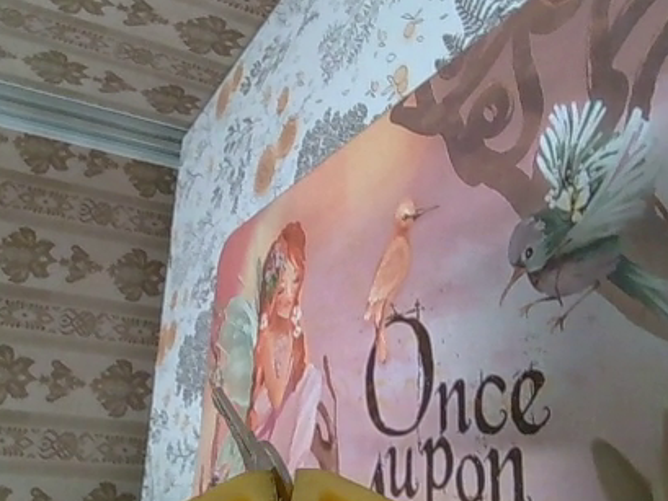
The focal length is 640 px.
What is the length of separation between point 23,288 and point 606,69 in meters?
0.736

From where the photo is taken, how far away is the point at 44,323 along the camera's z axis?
2.355 feet

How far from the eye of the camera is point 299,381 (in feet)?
0.602

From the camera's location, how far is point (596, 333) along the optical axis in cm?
10.0

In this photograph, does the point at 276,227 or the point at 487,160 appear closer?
the point at 487,160

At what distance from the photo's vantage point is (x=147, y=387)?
757mm

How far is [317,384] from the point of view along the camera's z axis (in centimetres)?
17.5

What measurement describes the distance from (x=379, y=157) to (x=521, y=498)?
0.091 meters

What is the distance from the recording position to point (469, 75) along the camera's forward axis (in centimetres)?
14.1

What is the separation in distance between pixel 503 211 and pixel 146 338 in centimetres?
71.0

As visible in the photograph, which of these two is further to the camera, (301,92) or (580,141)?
(301,92)

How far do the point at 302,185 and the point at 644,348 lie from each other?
130mm

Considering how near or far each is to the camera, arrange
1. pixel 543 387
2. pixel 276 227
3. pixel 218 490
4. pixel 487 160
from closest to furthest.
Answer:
1. pixel 218 490
2. pixel 543 387
3. pixel 487 160
4. pixel 276 227

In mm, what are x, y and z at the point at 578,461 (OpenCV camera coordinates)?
(37, 32, 98)

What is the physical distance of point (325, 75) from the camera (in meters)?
0.421

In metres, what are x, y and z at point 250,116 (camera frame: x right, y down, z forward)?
(-0.072, -0.115, 0.548)

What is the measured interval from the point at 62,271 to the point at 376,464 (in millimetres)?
687

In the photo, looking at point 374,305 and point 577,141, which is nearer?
point 577,141

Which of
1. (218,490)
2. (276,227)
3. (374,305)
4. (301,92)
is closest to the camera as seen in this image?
(218,490)

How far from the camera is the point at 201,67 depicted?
704 mm

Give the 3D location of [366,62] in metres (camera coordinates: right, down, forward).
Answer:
(0.018, -0.109, 0.374)

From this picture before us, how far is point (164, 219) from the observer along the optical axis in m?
0.823

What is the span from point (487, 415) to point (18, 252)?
72.7 cm
